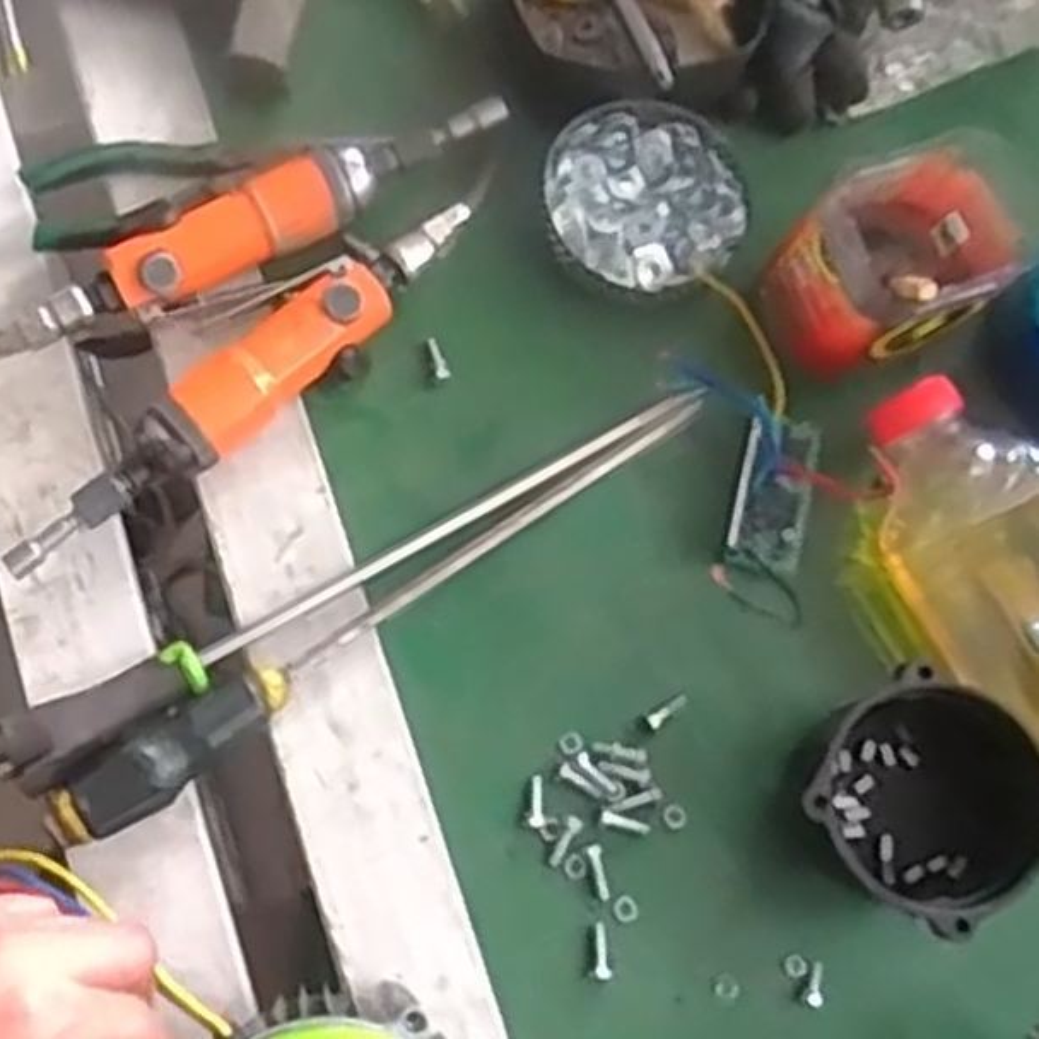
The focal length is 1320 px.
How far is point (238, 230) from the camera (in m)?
0.637
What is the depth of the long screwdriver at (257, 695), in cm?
60.5
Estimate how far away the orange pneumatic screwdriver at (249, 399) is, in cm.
62.9
